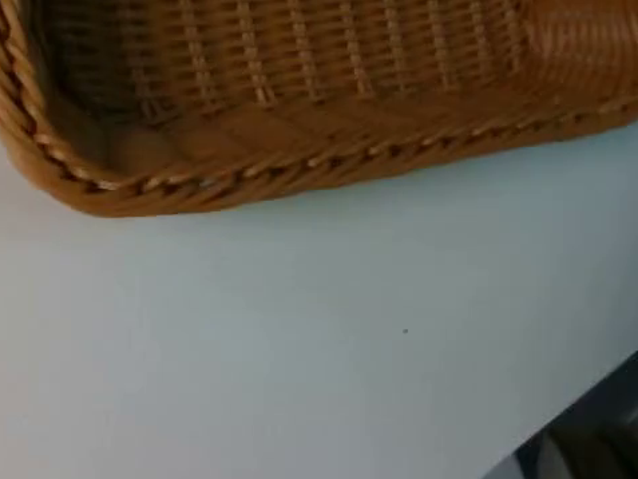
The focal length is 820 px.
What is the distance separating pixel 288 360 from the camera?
0.341m

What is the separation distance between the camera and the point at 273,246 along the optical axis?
1.114 feet

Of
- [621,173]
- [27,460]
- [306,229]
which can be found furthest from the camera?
[621,173]

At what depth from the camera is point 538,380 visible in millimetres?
416

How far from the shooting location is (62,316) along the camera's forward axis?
0.960ft

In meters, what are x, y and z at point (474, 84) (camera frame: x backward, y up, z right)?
(-0.392, 0.073, 0.073)

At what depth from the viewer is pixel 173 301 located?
0.312 m

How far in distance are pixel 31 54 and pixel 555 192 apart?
277 mm

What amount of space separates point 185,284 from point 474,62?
0.177 meters

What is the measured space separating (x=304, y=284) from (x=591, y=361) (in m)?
0.182

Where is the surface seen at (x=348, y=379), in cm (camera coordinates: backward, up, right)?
(-35.6, -6.1, 1.3)

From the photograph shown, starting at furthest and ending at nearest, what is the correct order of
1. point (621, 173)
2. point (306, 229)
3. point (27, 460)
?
point (621, 173)
point (306, 229)
point (27, 460)

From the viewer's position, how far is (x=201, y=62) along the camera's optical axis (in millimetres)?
316

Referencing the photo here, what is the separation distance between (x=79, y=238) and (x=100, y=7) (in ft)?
0.276

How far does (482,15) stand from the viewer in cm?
39.7

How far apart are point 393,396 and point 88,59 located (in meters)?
0.193

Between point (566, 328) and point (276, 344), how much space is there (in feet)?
0.559

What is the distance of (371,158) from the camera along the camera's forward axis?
28.7 centimetres

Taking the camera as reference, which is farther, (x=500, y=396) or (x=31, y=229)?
(x=500, y=396)

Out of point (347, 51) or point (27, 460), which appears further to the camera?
point (347, 51)

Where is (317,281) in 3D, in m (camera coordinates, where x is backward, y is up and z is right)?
(-0.348, -0.018, -0.001)

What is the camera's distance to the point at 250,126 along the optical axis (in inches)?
12.11
